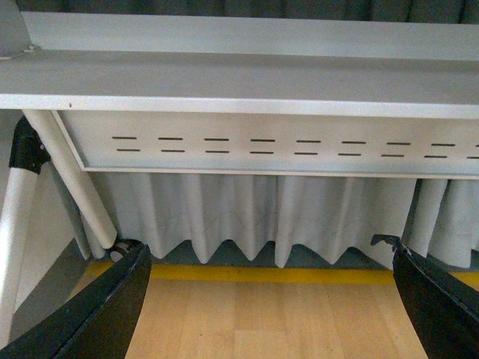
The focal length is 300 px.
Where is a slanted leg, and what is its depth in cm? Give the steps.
Location: (71, 176)
Edge pixels: (63, 180), (81, 170)
Span in pixels = sqrt((81 - 63)^2 + (180 - 170)^2) = 21 px
Actual span ≈ 3.8 cm
Distance = focal length * actual span / span in pixels = 300 * 3.8 / 21 = 54.3 cm
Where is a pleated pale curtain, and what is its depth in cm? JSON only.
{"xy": [247, 217], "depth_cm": 76.4}
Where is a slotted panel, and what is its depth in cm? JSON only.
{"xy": [269, 146], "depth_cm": 58.1}
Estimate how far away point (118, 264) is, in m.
0.086
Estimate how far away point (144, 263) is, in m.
0.093
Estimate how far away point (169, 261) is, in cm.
86.3
